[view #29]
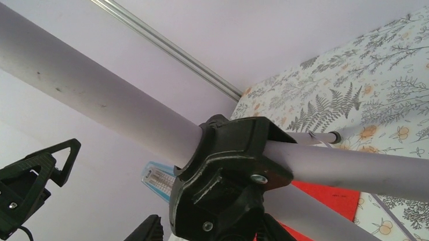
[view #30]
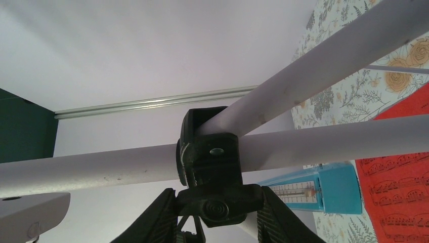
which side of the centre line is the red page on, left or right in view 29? Right
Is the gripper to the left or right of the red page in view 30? Left
